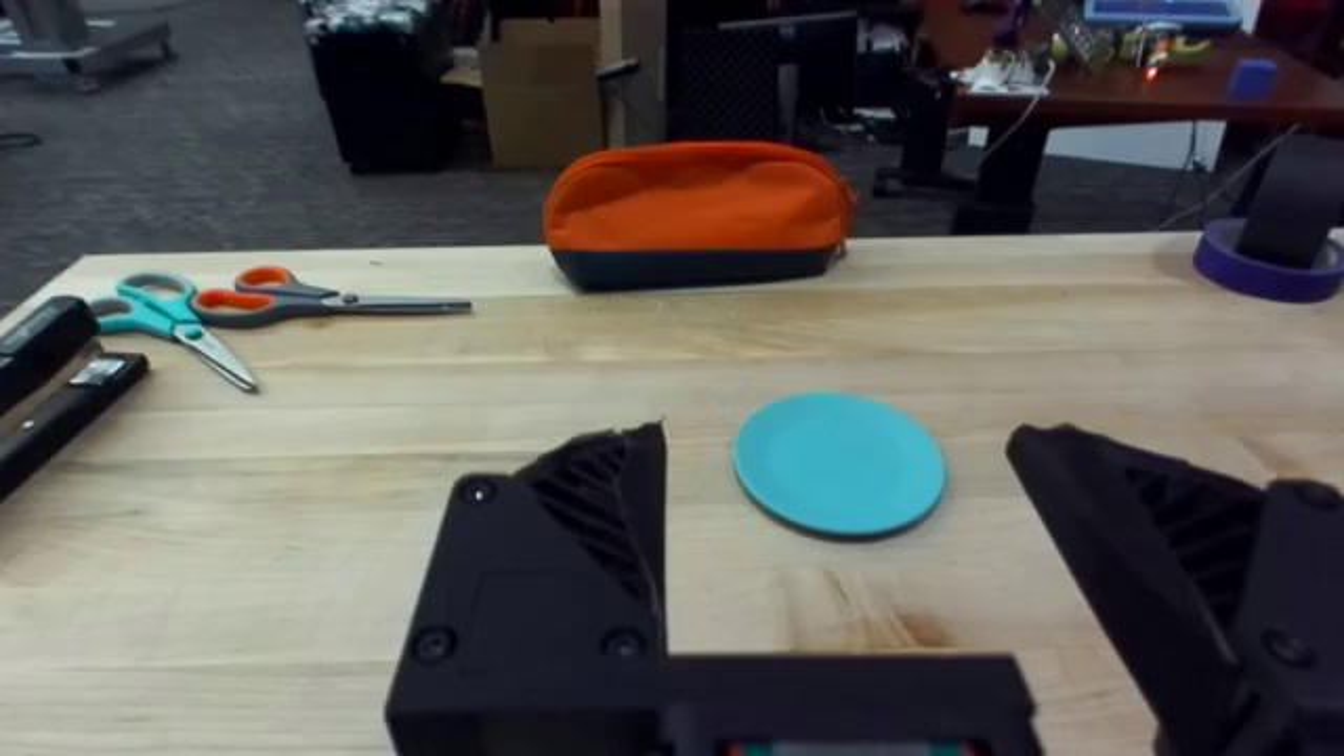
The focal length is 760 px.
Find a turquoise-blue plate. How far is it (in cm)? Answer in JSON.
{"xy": [836, 463], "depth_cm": 43.2}
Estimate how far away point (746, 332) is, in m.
0.55
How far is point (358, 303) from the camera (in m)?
0.58
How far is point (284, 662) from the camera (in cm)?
34.0
